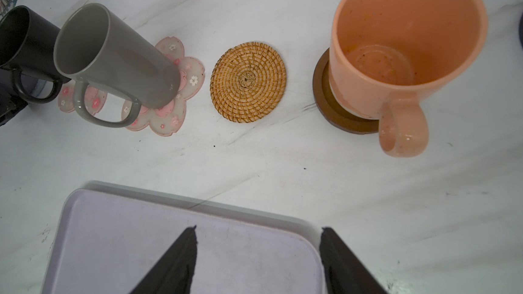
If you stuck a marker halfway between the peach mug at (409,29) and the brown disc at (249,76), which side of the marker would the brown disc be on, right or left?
Left.
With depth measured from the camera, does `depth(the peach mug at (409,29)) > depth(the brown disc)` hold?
No.
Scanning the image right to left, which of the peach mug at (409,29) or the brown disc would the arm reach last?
The brown disc.
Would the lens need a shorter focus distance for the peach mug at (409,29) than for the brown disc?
Yes.
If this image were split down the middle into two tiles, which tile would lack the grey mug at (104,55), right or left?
Right.
